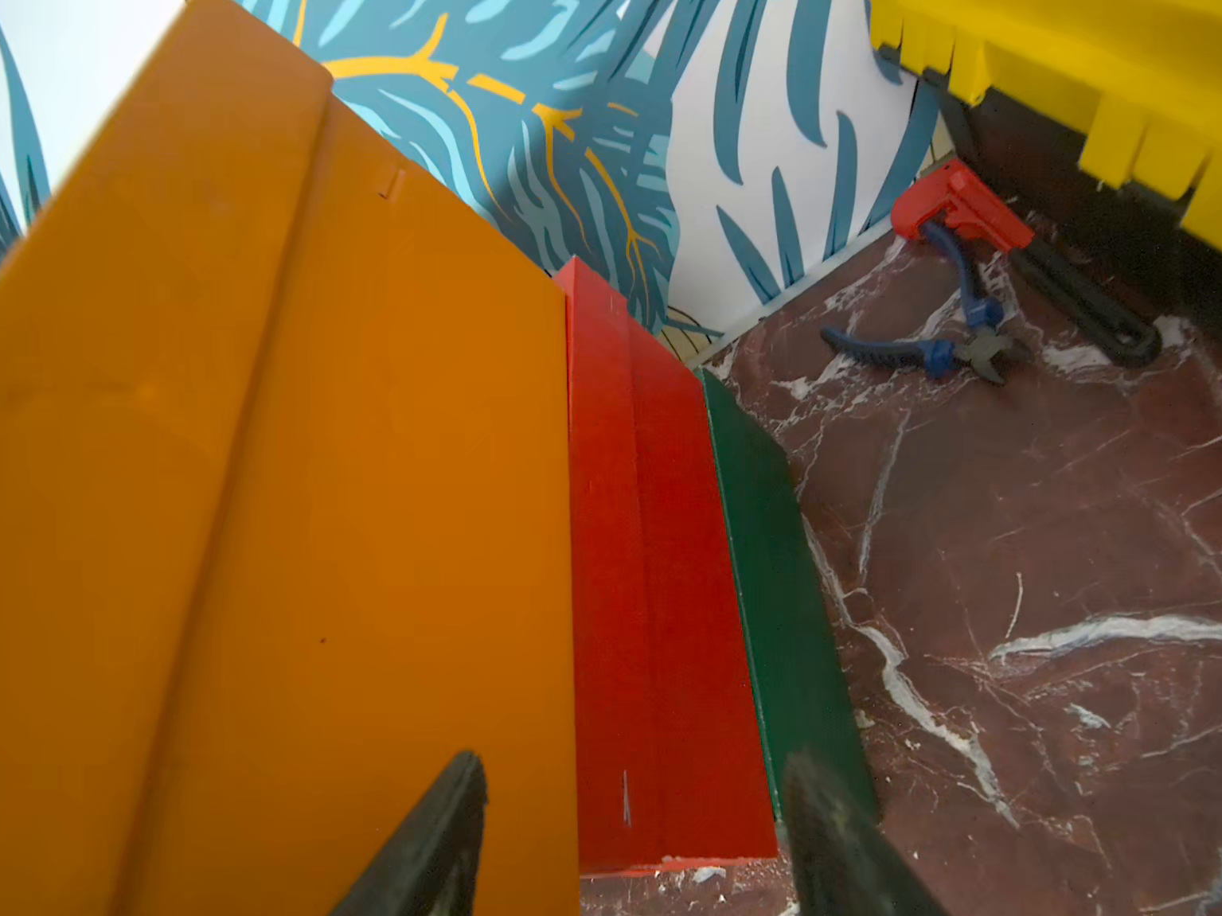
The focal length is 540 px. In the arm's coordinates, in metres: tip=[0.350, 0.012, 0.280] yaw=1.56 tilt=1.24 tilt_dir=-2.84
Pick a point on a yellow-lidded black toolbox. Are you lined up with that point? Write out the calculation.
Yellow-lidded black toolbox: at (1203, 124)
Going straight down, the gripper lands at: (1010, 864)
Error right in the picture ≈ 0.160 m
Error up in the picture ≈ 0.177 m
Picture right, in the arm's axes = (cos(yaw), sin(yaw)) = (cos(1.56), sin(1.56)) = (0.011, 1.000)
Picture up, in the arm's axes = (-sin(yaw), cos(yaw)) = (-1.000, 0.011)
Move = error right × picture right + error up × picture up = 0.160 × (0.011, 1.000) + 0.177 × (-1.000, 0.011) = (-0.175, 0.162) m
New position = tip + move = (0.350, 0.012) + (-0.175, 0.162) = (0.175, 0.174) m
Length of the move = √((-0.175)² + 0.162²) = 0.238 m
Lined up (within 0.02 m)? 0.238 ≥ 0.02, so no
